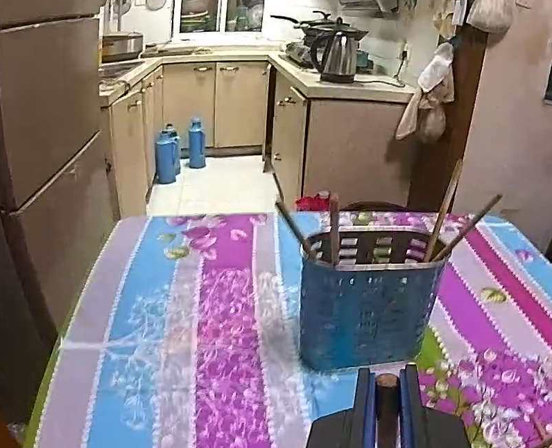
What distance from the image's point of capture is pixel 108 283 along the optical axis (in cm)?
59.5

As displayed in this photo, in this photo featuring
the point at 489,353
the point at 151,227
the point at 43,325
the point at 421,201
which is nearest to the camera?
the point at 489,353

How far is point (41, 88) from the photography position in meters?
0.806

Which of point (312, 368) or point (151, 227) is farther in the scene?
point (151, 227)

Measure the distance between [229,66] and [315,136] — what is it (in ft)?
5.002

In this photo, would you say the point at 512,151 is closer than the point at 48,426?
No

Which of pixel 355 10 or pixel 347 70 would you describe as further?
pixel 355 10

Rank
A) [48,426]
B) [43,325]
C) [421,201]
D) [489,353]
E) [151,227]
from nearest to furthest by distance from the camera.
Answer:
1. [48,426]
2. [489,353]
3. [151,227]
4. [43,325]
5. [421,201]

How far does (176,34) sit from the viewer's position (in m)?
3.261

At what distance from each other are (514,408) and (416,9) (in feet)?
6.566

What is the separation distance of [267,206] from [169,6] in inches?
76.02

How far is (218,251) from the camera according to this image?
0.672m

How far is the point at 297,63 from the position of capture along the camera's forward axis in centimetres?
227.5

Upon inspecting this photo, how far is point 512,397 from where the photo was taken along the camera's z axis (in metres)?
0.399

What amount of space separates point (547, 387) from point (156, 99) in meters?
2.792

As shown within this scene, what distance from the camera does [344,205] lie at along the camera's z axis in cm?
195.6

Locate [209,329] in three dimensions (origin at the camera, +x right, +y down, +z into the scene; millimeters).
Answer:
(-86, 128, 515)

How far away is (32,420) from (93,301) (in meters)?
0.206

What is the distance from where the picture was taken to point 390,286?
0.401 meters

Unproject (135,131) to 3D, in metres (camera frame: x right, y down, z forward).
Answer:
(-0.729, -0.471, 2.061)

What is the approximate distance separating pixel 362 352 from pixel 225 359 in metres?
0.156

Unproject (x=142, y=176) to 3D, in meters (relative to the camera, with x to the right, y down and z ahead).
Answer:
(-0.764, -0.272, 2.333)

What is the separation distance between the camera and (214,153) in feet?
10.793
